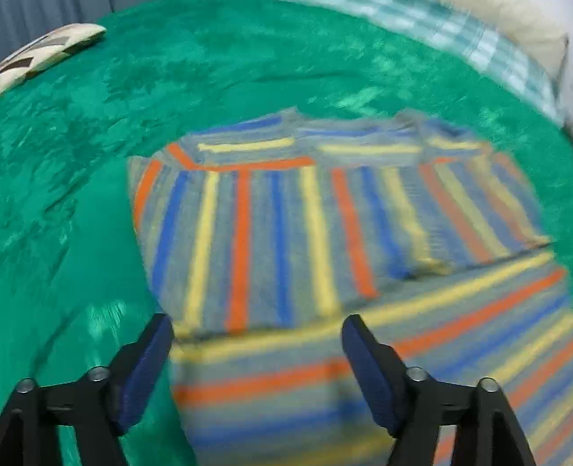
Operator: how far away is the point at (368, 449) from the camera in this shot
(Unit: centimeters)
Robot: The camera is 10.7 cm from the point at (368, 449).
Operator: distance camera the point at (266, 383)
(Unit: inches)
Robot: Looks like 4.8 in.
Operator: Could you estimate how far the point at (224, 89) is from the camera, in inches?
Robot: Looks like 12.0 in.
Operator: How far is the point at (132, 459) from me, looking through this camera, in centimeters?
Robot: 9.7 cm.
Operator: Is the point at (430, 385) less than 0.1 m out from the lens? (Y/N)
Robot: Y
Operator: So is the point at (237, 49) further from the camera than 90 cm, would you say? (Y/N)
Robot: N
